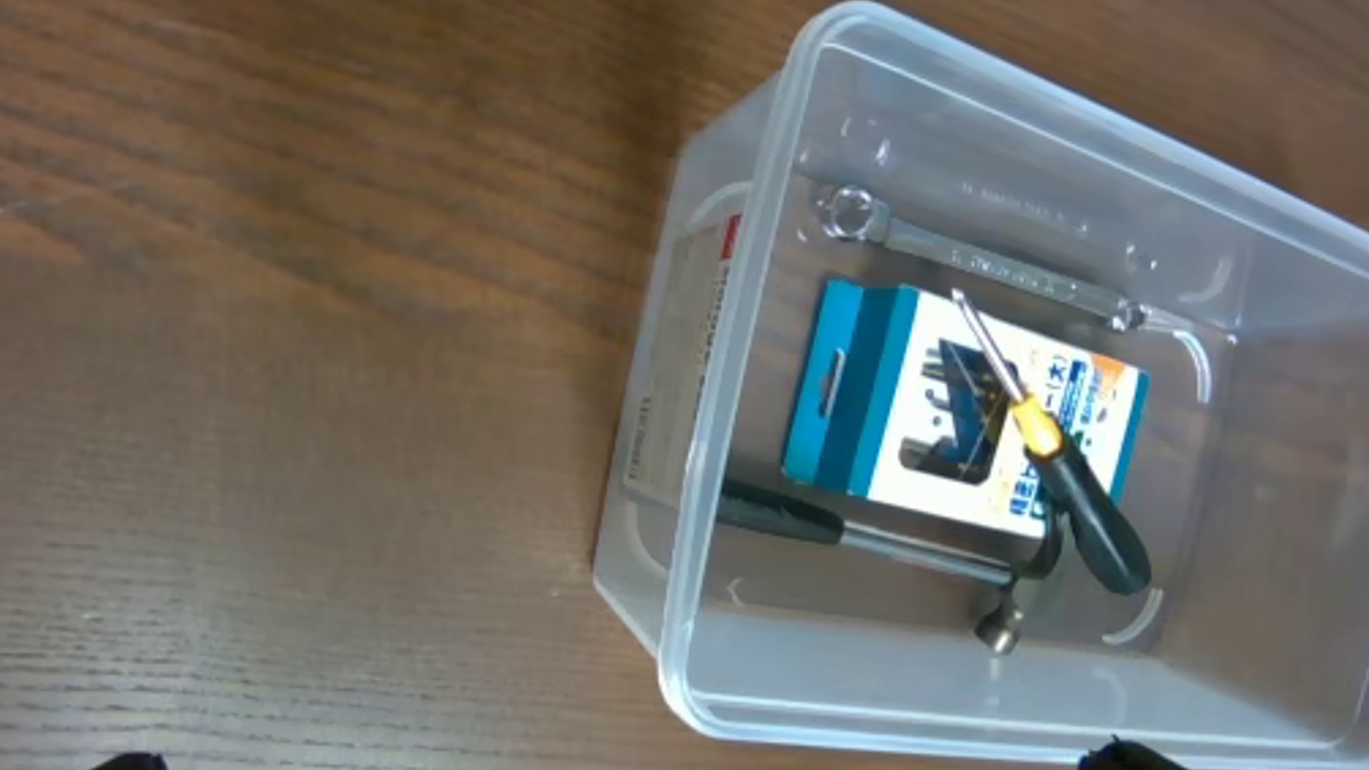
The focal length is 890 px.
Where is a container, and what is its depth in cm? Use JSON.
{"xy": [1318, 349], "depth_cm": 37.4}
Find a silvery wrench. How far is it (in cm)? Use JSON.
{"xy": [858, 219], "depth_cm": 33.0}
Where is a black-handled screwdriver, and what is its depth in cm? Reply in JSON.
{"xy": [1114, 553], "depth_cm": 34.3}
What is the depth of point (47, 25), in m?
0.232
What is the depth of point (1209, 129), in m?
0.393
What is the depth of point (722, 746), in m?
0.337
